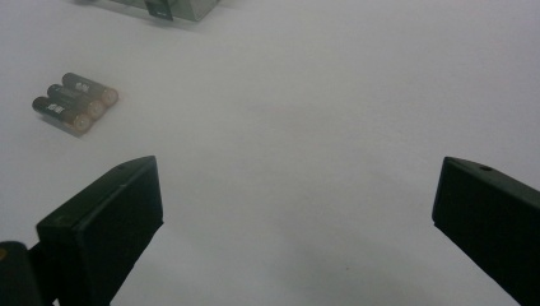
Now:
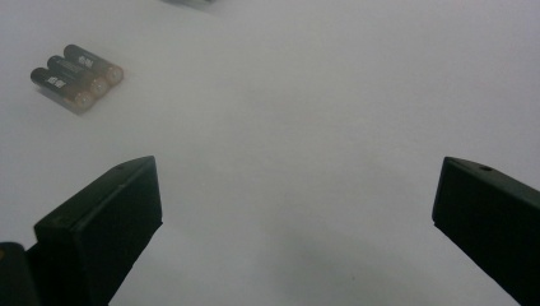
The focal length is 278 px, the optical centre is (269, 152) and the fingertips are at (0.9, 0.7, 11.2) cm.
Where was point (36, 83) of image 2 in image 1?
[38, 111]
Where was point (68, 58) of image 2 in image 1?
[66, 85]
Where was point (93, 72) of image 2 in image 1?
[89, 95]
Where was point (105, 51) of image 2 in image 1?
[101, 75]
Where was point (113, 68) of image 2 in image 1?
[108, 90]
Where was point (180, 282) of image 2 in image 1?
[183, 285]
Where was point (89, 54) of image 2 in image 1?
[86, 80]
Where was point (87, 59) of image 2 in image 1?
[83, 84]
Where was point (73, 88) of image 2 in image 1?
[71, 112]
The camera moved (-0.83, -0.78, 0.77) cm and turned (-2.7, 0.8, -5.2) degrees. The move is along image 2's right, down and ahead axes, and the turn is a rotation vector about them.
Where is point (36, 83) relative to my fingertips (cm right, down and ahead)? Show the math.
Match in image 1: (38, 111)
Lens distortion: small
With the camera's turn undone = (38, 111) rotated by (2.7, -0.8, 5.2) degrees = (34, 75)
Parallax in y = 75 - 83 = -8 px, too small to triangulate
Estimated depth ~ 19.9 cm
Right of the camera ~ -16.9 cm
Down from the camera ~ -5.0 cm
Offset = (right, down, depth) - fingertips = (-16.9, -5.0, 19.9) - (0.9, 0.7, 11.2) = (-17.8, -5.7, 8.7) cm
Between the fingers? no
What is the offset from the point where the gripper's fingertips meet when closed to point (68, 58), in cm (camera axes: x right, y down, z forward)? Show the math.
Match in image 1: (66, 85)
Lens distortion: small
With the camera's turn undone = (66, 85) rotated by (2.7, -0.8, 5.2) degrees = (65, 51)
Parallax in y = 51 - 58 = -7 px, too small to triangulate
Estimated depth ~ 20.8 cm
Right of the camera ~ -15.3 cm
Down from the camera ~ -7.2 cm
Offset = (right, down, depth) - fingertips = (-15.3, -7.2, 20.8) - (0.9, 0.7, 11.2) = (-16.2, -7.9, 9.6) cm
Between the fingers? no
